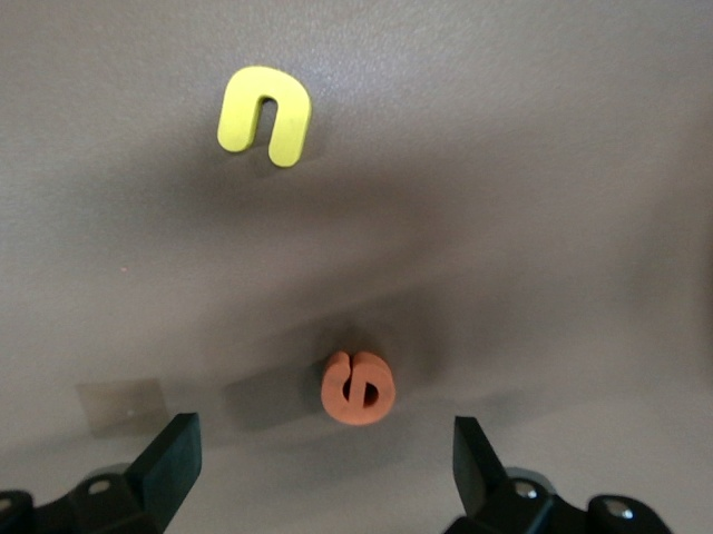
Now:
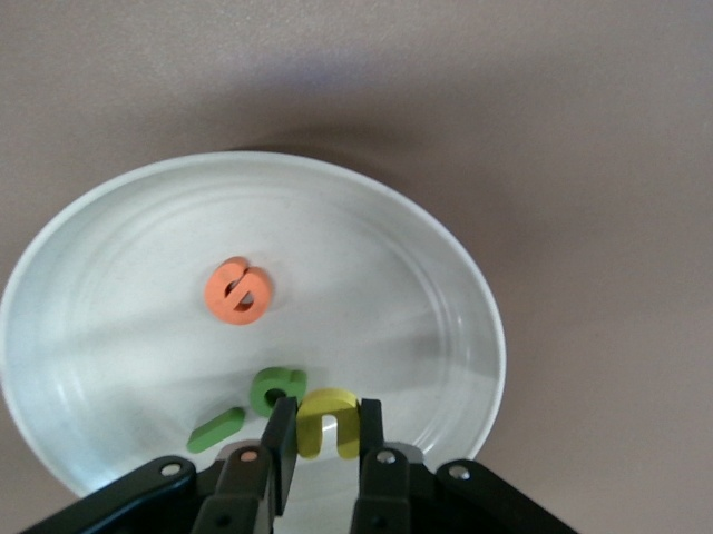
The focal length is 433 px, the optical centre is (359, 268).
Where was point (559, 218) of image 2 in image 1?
out of view
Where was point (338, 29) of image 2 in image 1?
out of view
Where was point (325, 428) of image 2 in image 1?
out of view
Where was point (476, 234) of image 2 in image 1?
out of view
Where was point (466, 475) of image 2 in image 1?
on the gripper
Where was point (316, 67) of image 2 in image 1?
out of view
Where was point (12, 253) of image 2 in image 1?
out of view
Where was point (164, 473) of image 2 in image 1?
on the gripper
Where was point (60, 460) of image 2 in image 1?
out of view
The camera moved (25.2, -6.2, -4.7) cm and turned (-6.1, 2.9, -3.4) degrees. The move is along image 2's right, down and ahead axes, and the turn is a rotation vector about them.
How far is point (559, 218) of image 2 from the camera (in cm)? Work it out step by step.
In image 1: out of view, so can't triangulate
Estimated depth ≈ 17.9 cm
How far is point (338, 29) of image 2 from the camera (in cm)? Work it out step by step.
In image 1: out of view, so can't triangulate
Estimated depth ≈ 14.7 cm
